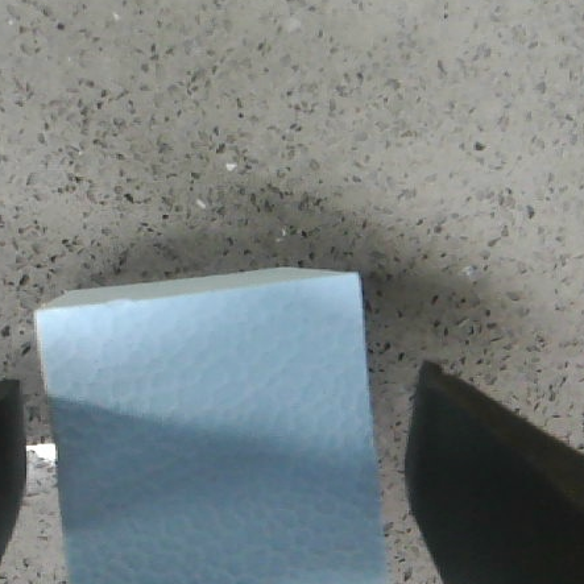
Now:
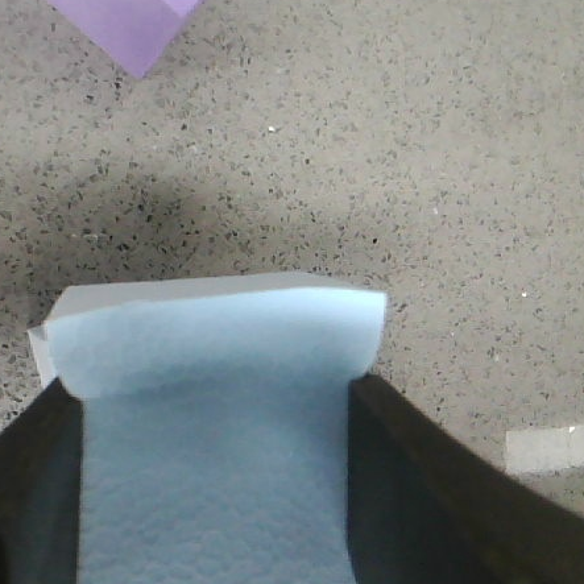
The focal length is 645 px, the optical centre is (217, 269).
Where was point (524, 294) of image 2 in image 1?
out of view
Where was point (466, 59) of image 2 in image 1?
out of view
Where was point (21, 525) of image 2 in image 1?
on the gripper
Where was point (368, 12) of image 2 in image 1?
out of view
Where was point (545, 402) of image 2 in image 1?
out of view
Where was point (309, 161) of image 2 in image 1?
out of view
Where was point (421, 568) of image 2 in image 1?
on the gripper
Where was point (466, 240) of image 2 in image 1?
out of view
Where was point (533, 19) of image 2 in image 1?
out of view
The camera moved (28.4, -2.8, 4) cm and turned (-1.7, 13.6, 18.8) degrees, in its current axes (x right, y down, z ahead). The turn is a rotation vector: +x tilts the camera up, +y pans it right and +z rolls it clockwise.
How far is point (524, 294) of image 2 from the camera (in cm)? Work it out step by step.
Match in image 1: out of view, so can't triangulate
Estimated depth: about 30.8 cm
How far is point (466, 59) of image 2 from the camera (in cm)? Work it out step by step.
Match in image 1: out of view, so can't triangulate
Estimated depth: about 30.3 cm
